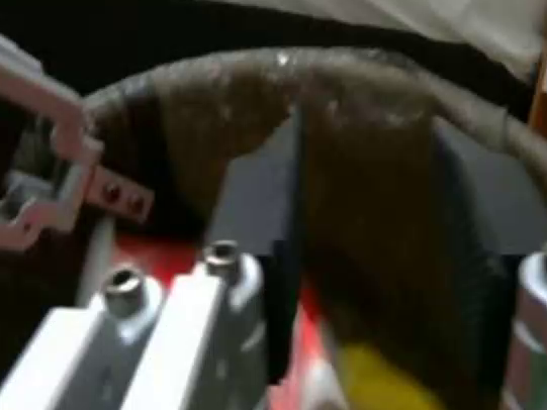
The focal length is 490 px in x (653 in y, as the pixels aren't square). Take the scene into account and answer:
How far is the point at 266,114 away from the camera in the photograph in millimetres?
185

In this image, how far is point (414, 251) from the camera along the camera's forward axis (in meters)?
0.20

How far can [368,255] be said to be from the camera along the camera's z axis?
0.21 meters

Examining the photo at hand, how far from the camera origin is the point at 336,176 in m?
0.19

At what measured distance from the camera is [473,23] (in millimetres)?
831

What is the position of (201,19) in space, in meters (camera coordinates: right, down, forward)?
(-0.095, -0.187, 0.670)

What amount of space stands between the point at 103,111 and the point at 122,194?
2.5cm

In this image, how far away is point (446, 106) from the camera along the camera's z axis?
0.17m

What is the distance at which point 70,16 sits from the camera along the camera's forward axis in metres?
0.61

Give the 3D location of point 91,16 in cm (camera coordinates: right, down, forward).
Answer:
(-21.8, -17.2, 61.9)

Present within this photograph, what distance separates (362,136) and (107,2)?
51.9 cm

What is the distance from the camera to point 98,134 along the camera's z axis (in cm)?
18.4

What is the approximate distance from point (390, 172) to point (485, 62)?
0.84 m

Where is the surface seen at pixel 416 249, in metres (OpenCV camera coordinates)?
(0.060, 0.014, 0.204)

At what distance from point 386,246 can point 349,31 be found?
1.961 ft

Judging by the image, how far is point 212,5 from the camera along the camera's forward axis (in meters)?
0.66
